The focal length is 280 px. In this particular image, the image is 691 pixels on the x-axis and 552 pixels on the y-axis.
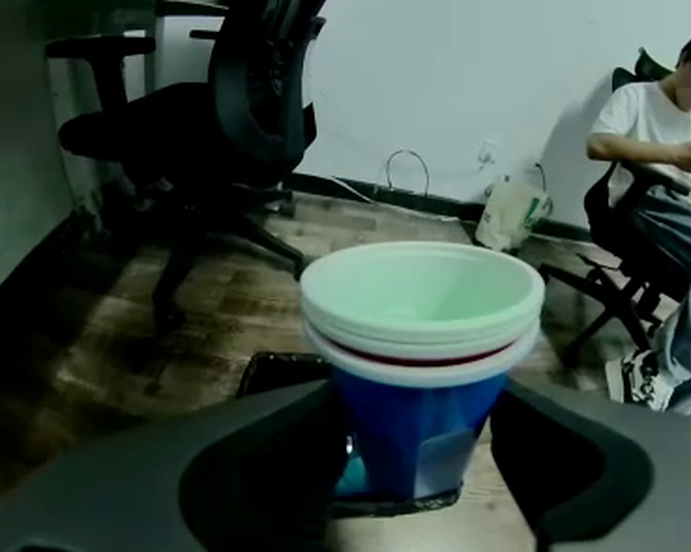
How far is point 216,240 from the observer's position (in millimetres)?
975

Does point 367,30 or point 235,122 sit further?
point 367,30

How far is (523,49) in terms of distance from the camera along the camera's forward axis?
0.738 metres

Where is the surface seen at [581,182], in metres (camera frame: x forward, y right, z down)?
(1.073, 1.192, -0.472)

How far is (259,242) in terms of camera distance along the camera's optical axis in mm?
854

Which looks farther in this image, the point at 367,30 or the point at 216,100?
the point at 367,30

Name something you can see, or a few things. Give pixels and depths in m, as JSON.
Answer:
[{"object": "black office chair", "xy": [249, 85], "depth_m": 0.495}, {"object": "seated person", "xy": [673, 206], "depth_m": 0.425}]

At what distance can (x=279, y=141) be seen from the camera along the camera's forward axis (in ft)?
1.891

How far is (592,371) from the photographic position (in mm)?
699

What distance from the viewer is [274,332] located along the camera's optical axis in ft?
2.479

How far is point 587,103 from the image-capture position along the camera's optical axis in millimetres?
815

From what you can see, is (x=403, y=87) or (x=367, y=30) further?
(x=403, y=87)

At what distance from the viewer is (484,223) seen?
1.087m

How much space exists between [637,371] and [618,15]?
1394 mm

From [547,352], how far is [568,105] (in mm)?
1063

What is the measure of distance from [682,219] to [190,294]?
136.7 cm

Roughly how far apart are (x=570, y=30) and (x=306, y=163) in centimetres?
124.6

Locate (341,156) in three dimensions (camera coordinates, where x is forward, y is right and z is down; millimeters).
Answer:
(1138, -30, -499)
